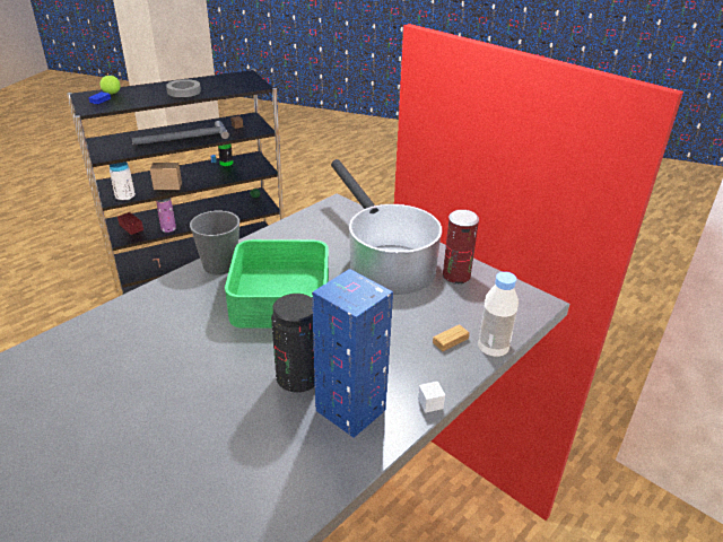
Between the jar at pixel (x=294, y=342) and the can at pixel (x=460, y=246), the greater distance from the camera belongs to the can.
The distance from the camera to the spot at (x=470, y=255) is 45.8 inches.
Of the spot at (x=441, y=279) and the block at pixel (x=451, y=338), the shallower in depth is the block at pixel (x=451, y=338).
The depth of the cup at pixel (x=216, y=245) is 45.5 inches.
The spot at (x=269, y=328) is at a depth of 42.6 inches.
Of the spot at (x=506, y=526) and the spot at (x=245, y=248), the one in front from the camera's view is the spot at (x=245, y=248).
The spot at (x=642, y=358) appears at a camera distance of 93.1 inches.
